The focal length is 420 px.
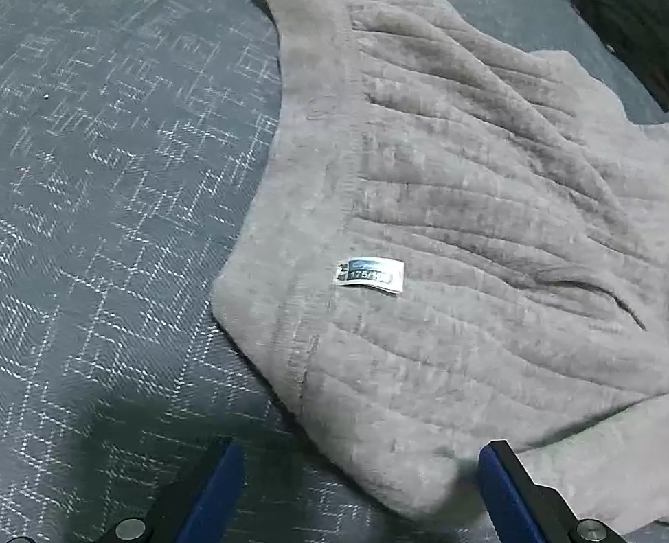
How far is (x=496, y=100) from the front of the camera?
19.9cm

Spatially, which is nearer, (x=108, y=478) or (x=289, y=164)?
(x=108, y=478)

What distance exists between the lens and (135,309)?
128 mm

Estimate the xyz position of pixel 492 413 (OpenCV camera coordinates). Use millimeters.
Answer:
(60, 53, 144)

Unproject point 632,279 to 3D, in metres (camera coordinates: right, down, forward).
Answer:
(0.186, -0.001, 0.215)

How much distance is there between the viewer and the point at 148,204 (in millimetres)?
144

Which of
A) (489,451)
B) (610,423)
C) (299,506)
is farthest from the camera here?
(610,423)

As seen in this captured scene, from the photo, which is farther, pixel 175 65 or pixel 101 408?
pixel 175 65

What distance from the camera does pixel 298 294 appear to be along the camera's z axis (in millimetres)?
133

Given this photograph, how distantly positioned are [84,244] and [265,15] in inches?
6.35

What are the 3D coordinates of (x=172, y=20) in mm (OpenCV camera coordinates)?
(-86, -134, 180)

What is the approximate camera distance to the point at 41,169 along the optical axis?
13.0 centimetres

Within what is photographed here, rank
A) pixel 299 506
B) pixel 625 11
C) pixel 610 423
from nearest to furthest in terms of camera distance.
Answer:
pixel 299 506 → pixel 610 423 → pixel 625 11

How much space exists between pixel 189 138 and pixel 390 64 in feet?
0.340

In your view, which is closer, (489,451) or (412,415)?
(489,451)

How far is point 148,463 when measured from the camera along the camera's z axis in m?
0.111

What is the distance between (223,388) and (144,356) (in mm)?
28

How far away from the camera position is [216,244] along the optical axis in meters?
0.150

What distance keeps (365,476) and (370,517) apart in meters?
0.032

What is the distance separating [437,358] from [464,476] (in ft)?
0.137

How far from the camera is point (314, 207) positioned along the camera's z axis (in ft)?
0.519

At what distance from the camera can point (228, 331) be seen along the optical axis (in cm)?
13.3

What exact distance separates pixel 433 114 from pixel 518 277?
0.087m
